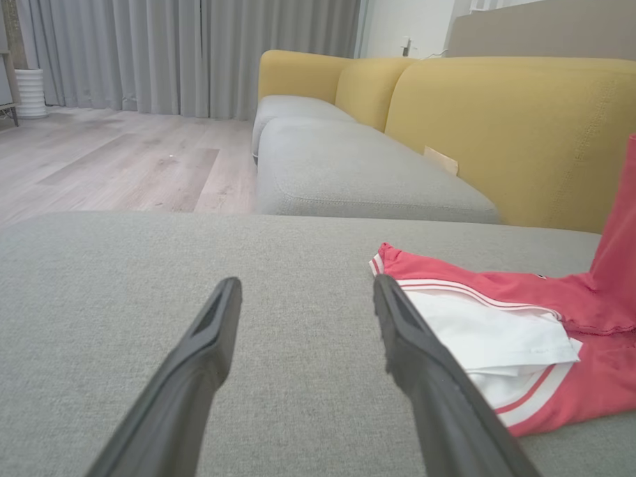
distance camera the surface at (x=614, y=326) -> 31.1 cm
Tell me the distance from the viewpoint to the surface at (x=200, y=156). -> 218.7 cm
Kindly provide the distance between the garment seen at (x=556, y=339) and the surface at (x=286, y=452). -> 22.3 cm
